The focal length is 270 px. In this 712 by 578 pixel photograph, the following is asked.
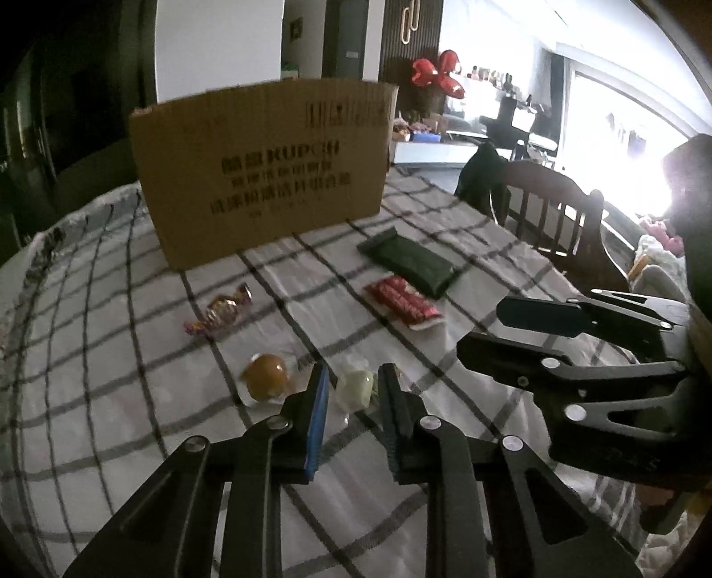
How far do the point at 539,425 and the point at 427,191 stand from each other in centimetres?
32.7

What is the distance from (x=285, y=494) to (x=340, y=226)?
242 millimetres

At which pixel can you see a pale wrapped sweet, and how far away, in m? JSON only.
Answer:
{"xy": [356, 388], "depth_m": 0.144}

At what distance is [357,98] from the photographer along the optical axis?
18.3 cm

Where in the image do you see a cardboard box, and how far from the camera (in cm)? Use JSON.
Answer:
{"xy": [262, 173], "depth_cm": 19.5}

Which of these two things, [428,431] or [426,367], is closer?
[428,431]

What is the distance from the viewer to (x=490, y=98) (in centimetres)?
225.6

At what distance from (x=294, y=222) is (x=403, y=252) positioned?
0.347ft

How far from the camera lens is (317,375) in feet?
0.34

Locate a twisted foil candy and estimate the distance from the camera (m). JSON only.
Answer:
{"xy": [221, 308], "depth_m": 0.171}

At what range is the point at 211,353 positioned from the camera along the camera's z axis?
164mm

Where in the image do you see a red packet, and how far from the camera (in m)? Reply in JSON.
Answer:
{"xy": [404, 302], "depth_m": 0.184}

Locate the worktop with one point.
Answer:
[111,364]

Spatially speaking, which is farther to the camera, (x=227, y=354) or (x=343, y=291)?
(x=343, y=291)

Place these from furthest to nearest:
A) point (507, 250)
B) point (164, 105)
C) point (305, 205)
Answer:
point (507, 250), point (305, 205), point (164, 105)

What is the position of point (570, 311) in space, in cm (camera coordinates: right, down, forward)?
(11.4, 0.5, 11.0)

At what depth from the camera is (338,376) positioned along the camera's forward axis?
0.526 ft

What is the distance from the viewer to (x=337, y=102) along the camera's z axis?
0.587ft

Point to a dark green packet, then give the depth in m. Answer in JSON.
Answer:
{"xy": [409, 260], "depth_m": 0.228}

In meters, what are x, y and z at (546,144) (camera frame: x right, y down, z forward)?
(2.673, -2.184, 2.595)

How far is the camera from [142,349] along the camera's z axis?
15.7 cm

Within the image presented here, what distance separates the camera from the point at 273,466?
0.202 ft

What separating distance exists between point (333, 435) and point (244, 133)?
0.689 ft
